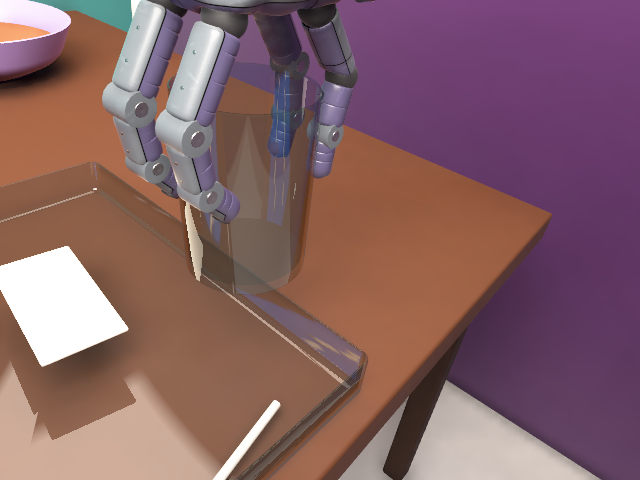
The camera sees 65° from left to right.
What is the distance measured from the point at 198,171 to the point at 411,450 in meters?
1.008

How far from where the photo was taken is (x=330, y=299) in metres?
0.564

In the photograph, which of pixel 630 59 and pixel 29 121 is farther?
pixel 630 59

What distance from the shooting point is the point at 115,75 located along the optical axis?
0.888 ft

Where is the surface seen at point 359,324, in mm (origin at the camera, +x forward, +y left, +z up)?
(537, -42, -90)

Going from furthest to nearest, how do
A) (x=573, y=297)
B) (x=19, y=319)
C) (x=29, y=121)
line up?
(x=573, y=297), (x=29, y=121), (x=19, y=319)

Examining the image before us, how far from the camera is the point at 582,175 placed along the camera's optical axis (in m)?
1.003

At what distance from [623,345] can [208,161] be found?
111.8 cm

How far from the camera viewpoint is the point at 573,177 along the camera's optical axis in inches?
39.97

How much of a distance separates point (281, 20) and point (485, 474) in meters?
1.226

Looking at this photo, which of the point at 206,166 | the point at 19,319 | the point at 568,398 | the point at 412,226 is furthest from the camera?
the point at 568,398

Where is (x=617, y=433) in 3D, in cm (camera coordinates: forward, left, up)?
(117.6, -69.7, -45.3)

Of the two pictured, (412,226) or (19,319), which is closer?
(19,319)

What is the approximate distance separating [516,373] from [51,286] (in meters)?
1.160

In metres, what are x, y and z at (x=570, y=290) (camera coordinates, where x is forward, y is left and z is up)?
(1.112, -0.555, -0.112)

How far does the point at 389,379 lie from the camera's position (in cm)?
48.1

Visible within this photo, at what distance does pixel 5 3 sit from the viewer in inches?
42.24

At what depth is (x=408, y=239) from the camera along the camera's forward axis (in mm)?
682

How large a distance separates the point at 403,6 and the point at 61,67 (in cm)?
73.9

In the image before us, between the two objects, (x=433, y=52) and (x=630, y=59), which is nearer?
(x=630, y=59)

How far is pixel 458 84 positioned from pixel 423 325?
71.7 cm

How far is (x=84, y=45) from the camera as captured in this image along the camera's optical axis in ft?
3.866

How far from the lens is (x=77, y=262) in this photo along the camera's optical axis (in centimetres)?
48.8
